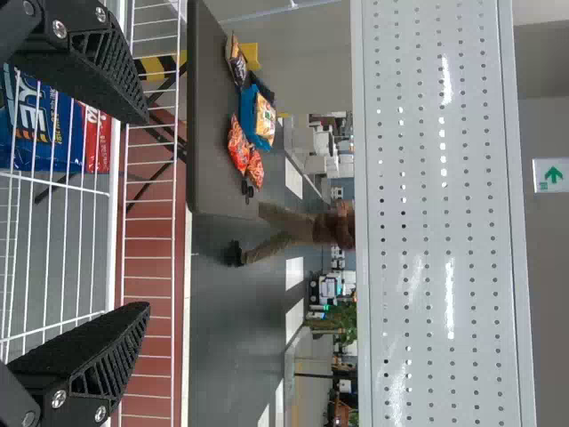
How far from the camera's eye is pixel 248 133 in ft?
5.197

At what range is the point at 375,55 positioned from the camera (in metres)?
0.436

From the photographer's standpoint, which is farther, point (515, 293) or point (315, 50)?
point (315, 50)

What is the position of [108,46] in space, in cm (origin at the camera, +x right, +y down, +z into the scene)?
(-6.1, -5.6, 11.8)

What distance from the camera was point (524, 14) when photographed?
1.471m

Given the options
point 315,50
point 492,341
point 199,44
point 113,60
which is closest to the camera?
point 113,60

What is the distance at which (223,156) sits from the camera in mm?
1399

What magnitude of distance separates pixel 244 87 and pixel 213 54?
30.8 centimetres

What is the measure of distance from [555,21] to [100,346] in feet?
6.429

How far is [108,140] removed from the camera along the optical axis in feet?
1.675

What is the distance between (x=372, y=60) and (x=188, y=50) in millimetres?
973

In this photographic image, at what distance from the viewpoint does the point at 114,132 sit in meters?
0.509

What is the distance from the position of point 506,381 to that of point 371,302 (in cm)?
16.1

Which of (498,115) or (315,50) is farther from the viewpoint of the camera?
(315,50)

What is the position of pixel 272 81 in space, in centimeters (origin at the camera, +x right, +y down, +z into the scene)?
(-8.9, -72.3, 194.1)

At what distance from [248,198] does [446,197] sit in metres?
1.314

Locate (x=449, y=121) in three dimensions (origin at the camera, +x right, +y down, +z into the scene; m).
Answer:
(0.191, -0.107, 0.415)

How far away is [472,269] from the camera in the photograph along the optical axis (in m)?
0.392

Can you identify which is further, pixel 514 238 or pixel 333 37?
pixel 333 37

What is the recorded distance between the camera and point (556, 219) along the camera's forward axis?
2.099 metres

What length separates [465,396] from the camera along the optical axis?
37.8cm

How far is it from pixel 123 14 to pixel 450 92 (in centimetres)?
48.7

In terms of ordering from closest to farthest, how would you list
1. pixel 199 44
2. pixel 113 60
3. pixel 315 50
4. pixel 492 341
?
pixel 113 60
pixel 492 341
pixel 199 44
pixel 315 50
